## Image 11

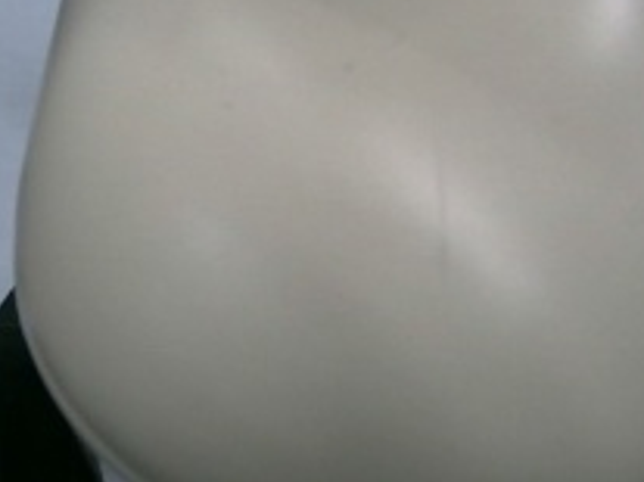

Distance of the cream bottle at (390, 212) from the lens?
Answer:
Maybe 2 inches.
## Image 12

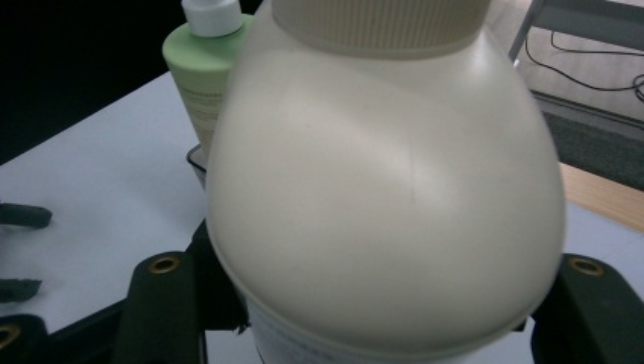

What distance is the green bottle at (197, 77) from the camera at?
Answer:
Close to 8 inches.
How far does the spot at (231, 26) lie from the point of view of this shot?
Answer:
I'd say 8 inches.
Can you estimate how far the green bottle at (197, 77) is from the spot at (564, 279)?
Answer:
About 8 inches, straight-line.
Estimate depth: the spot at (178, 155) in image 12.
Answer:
Estimated at 16 inches.
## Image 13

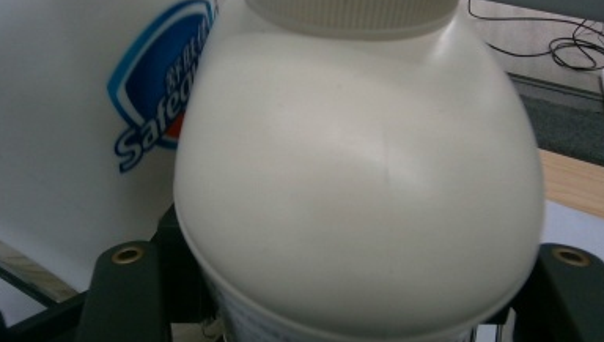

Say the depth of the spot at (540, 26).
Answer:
Maybe 69 inches.
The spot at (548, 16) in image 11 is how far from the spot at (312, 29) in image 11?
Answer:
It comes to 1 inch.
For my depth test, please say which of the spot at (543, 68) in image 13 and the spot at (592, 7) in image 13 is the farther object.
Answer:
It's the spot at (543, 68) in image 13.
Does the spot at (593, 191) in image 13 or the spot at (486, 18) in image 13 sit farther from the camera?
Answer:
The spot at (486, 18) in image 13 is further away.
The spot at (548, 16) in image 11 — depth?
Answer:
3 inches.
